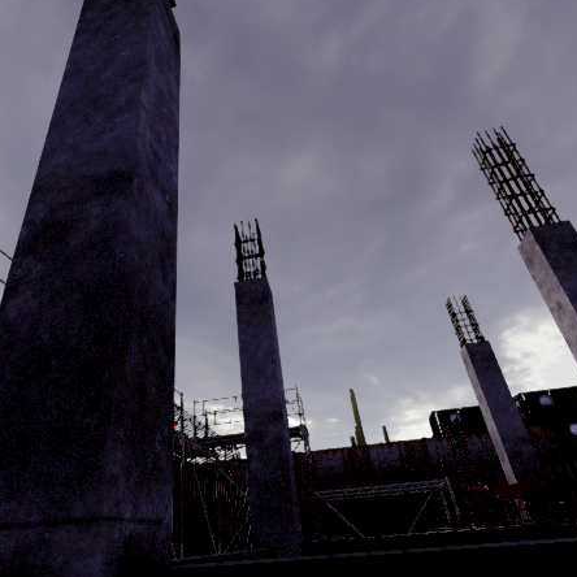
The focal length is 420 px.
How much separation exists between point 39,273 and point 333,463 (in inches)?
1273

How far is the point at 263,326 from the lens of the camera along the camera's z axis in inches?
279

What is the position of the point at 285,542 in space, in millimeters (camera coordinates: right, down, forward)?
(-70, 3311, 5497)

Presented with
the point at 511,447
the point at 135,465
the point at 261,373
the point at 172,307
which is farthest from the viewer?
the point at 511,447

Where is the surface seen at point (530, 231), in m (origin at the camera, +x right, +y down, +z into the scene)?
(3.90, -0.93, 7.32)

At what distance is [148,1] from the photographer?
116 inches

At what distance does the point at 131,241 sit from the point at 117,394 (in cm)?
72

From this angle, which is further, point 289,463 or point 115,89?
point 289,463

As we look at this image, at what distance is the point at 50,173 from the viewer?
7.00 ft

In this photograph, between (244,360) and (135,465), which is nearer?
(135,465)

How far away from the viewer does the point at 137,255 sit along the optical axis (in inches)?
74.1

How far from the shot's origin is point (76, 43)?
2826 mm

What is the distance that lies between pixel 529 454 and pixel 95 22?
11512mm

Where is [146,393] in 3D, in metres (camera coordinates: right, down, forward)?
(-0.61, 0.45, 1.73)

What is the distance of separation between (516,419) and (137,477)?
11.1 m

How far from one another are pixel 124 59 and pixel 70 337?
6.53ft

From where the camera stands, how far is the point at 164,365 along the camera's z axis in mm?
1984

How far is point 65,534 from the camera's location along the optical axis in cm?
123

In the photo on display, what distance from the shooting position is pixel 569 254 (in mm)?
7027

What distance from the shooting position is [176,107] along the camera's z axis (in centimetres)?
313

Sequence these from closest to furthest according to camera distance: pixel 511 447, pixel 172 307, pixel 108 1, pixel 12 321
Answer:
pixel 12 321, pixel 172 307, pixel 108 1, pixel 511 447

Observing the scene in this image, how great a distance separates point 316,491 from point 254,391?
8205 millimetres

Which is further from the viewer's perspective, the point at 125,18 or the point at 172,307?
the point at 125,18
